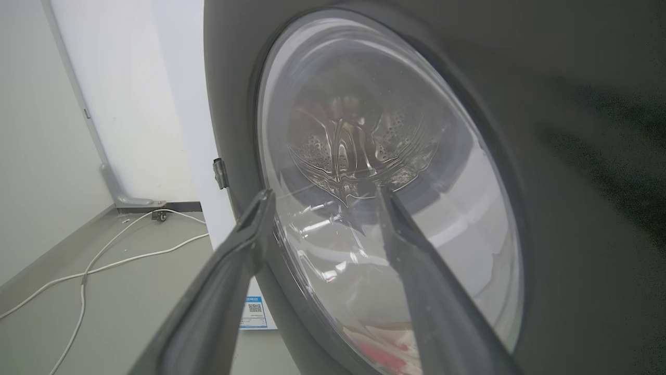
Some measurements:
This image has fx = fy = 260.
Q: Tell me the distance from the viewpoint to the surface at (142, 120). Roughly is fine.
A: Roughly 96 centimeters.
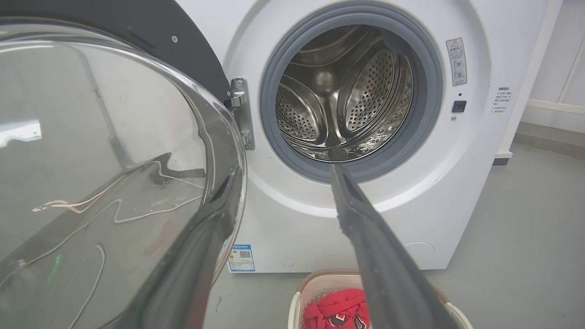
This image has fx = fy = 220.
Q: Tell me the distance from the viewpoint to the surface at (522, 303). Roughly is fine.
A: Roughly 54 centimeters.
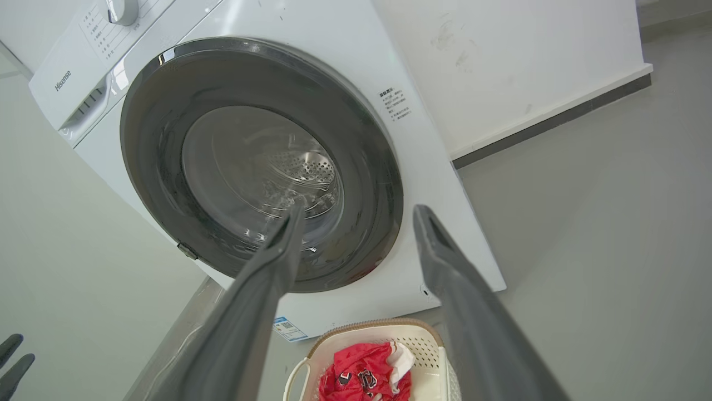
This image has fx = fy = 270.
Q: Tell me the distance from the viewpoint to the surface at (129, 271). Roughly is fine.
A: Roughly 114 centimeters.
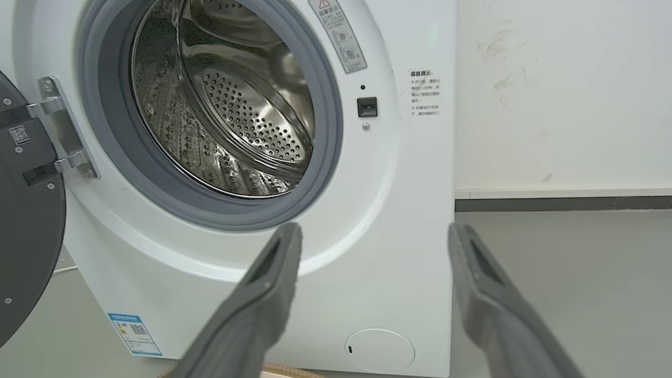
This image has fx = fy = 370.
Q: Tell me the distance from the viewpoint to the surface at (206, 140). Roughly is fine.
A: Roughly 88 centimeters.
